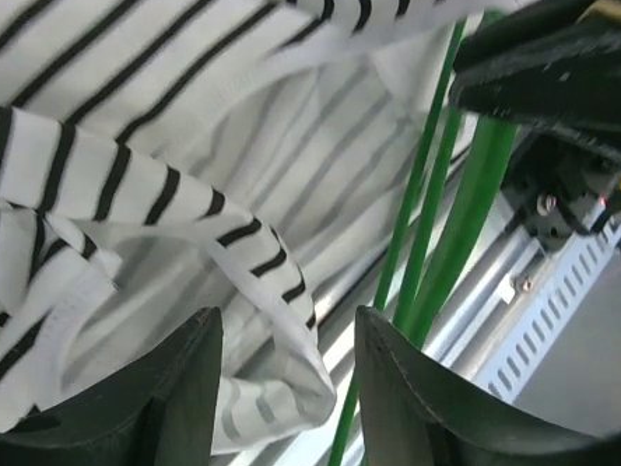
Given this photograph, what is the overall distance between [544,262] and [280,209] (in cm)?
20.2

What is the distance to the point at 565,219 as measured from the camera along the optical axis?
36.8 centimetres

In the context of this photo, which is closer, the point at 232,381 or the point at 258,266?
the point at 258,266

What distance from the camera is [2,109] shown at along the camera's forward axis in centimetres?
16.1

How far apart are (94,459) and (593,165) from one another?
15.70 inches

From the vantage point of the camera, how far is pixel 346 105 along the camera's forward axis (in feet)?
0.97

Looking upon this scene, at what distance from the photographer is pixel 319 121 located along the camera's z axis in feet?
0.95

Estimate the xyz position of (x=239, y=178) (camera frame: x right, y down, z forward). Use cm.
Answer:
(-3.3, -2.6, 25.8)

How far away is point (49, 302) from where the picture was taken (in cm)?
17.6

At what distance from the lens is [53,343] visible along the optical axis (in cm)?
17.1

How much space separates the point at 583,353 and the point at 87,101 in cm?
36.4

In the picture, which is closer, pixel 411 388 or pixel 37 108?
pixel 411 388

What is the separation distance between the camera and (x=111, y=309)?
233 mm

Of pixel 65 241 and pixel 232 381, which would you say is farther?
pixel 232 381

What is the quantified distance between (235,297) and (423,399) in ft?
0.60

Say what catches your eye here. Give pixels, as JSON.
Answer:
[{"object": "hanger", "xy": [453, 228]}]

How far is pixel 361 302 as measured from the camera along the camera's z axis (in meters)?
0.30

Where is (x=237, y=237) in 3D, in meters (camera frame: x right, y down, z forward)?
(-0.029, 0.002, 0.214)
